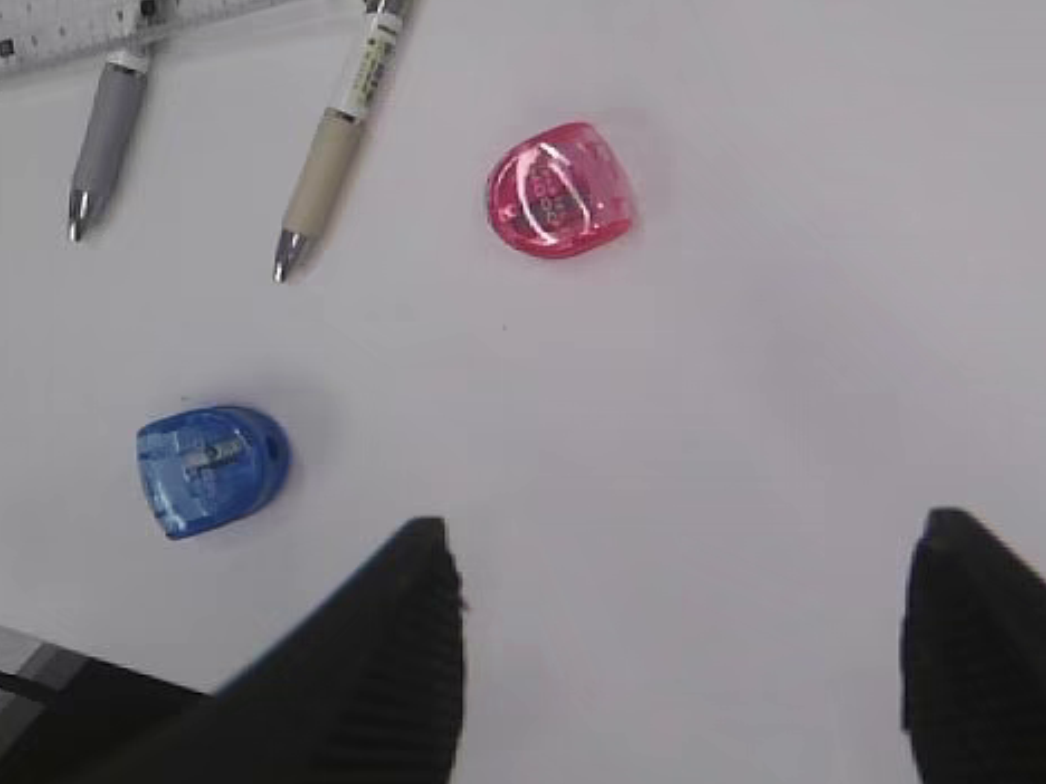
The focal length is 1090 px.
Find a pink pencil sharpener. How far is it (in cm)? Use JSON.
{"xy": [559, 190], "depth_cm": 32.5}
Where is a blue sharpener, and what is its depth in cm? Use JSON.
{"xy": [213, 463], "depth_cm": 32.8}
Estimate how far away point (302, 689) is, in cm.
8.3
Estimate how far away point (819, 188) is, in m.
0.337
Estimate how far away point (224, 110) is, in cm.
34.7
